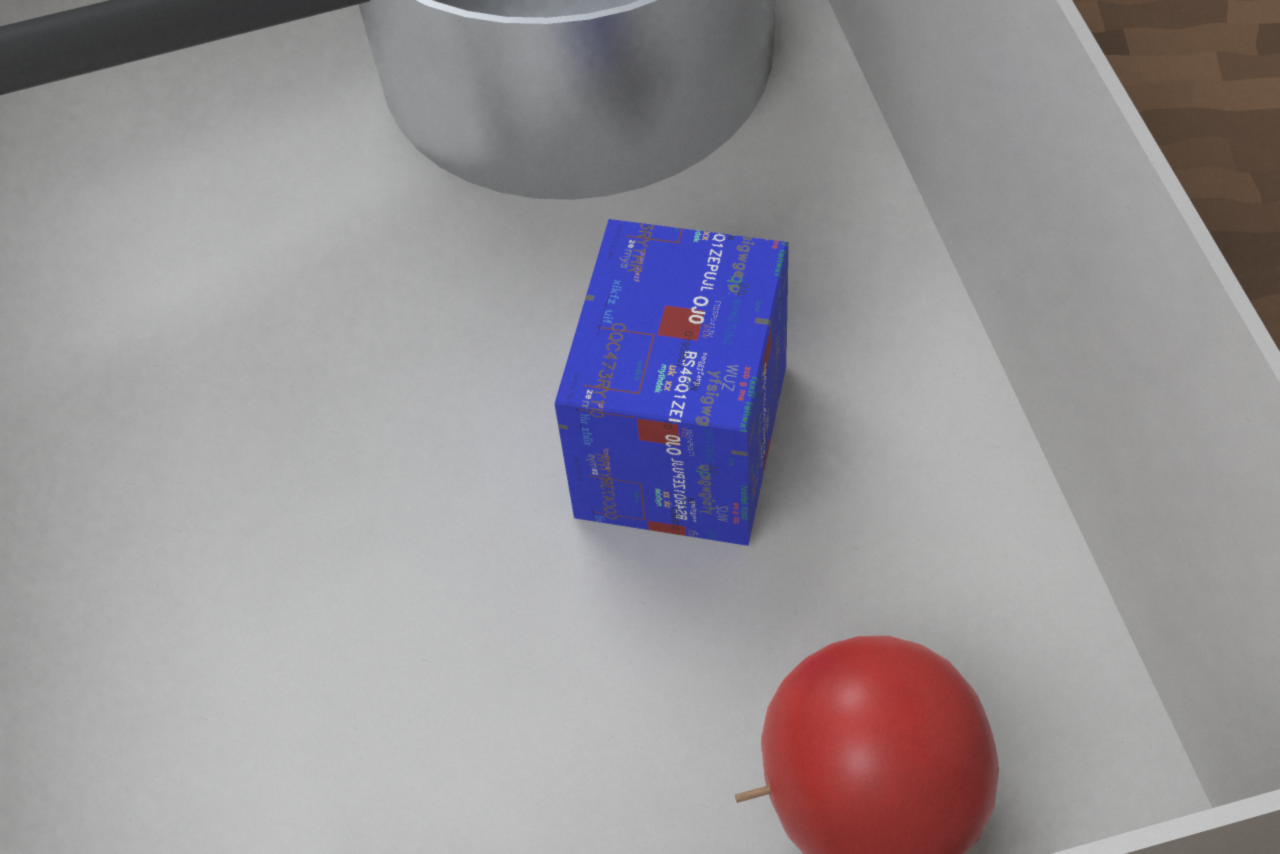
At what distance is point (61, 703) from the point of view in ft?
1.922

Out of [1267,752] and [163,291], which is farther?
[163,291]

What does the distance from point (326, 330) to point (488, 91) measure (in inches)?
4.26

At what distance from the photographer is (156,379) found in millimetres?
659

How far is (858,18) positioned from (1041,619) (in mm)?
265

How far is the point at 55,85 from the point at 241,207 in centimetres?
11.4

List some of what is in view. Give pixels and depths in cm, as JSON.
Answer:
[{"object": "box", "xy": [675, 380], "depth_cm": 55.7}]

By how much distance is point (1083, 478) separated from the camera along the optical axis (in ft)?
1.917

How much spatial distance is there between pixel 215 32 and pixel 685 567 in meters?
0.251

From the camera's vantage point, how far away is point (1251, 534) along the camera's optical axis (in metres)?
0.466

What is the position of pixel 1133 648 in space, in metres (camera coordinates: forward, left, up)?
(0.575, -0.160, -0.072)

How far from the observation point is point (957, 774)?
48.9cm

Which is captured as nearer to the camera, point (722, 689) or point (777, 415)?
point (722, 689)

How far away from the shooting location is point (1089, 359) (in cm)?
55.2

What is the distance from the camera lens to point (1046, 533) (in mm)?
600

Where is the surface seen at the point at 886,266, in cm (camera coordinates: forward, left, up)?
(66.9, -9.3, 6.1)

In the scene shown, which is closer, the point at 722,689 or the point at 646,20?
the point at 722,689

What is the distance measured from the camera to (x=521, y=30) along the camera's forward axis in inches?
24.41
